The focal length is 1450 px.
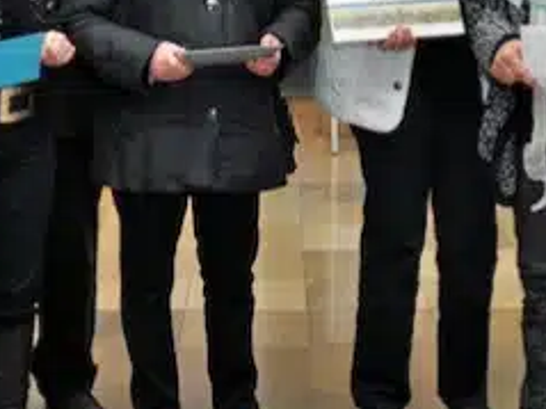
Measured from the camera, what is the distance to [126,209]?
10.9 ft

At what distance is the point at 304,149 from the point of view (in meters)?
7.70

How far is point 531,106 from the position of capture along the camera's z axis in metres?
3.23

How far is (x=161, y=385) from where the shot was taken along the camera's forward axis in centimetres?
349

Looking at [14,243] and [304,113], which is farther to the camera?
[304,113]

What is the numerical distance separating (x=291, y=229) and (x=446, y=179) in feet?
8.47

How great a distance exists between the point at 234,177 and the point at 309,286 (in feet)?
6.44

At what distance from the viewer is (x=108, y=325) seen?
4.69 m

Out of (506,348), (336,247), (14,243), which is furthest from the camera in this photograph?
(336,247)

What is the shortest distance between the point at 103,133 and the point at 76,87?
139 mm

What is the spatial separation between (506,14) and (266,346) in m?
1.62

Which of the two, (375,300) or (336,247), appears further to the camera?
(336,247)

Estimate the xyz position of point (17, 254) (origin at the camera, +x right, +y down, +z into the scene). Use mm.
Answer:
(-553, 108, 3124)

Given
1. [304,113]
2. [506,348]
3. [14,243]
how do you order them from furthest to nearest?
[304,113]
[506,348]
[14,243]

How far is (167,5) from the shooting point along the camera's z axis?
318cm

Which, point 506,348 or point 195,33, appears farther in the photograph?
point 506,348

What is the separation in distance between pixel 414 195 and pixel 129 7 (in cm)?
80

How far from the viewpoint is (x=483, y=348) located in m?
3.61

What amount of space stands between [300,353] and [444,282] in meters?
0.96

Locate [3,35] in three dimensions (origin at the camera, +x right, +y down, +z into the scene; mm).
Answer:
(-562, -352, 2985)

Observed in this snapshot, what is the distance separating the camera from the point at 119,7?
3228mm

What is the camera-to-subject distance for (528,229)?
3291 mm

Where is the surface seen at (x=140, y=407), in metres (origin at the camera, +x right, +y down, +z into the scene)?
(-0.32, 0.50, 3.56)
